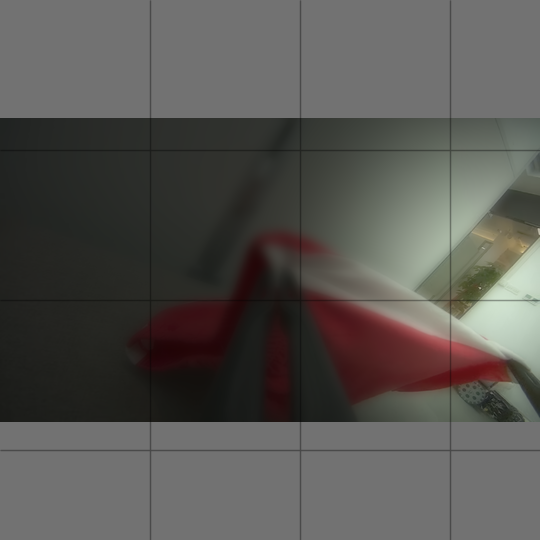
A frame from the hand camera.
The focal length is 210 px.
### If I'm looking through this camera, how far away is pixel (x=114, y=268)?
Roughly 283 mm.

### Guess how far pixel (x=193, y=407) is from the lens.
Depth: 187 mm.

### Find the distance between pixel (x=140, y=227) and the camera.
It's 571 mm away.

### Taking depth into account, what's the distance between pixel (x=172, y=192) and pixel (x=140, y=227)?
I'd say 139 mm.

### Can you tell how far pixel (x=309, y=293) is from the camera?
Pixel (x=309, y=293) sits about 116 mm away.

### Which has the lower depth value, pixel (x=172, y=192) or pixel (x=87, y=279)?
The nearer one is pixel (x=87, y=279).

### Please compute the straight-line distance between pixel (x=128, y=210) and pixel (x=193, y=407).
Close to 542 mm.

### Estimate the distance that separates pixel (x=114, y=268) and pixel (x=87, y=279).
My estimate is 44 mm.

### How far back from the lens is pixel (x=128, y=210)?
541 mm.

